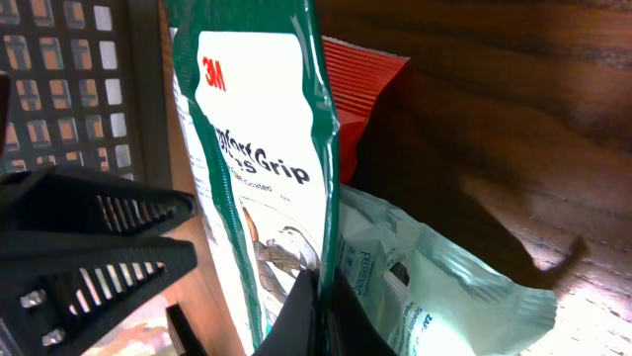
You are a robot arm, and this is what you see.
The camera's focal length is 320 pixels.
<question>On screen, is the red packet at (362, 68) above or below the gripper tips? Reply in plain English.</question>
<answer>The red packet at (362, 68) appears above the gripper tips in the image.</answer>
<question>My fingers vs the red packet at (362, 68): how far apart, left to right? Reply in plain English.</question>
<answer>I'd say 0.7 inches right.</answer>
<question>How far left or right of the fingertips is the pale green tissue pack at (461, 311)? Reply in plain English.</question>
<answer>That's 1.7 inches right.</answer>
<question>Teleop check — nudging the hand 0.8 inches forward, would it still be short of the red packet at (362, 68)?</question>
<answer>yes</answer>
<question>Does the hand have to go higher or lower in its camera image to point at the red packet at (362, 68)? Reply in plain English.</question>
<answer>Direction: up.</answer>
